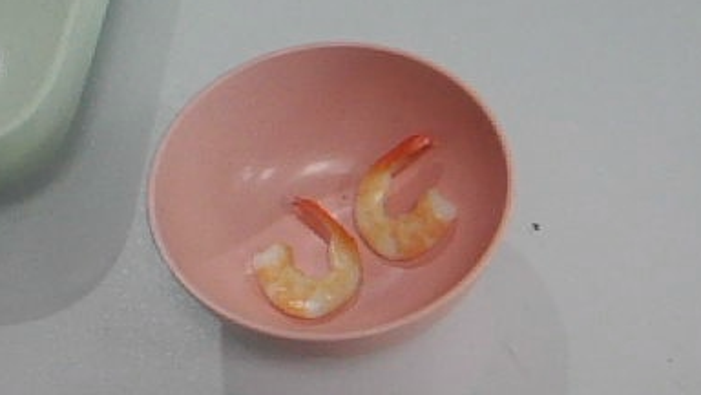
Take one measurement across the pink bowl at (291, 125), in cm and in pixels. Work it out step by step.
True size ≈ 13.2 cm
Edge pixels: (148, 193), (510, 193)
Size in pixels = 510 - 148 = 362 px
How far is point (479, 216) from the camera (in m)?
0.348
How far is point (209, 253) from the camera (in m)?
0.347
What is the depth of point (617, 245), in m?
0.381
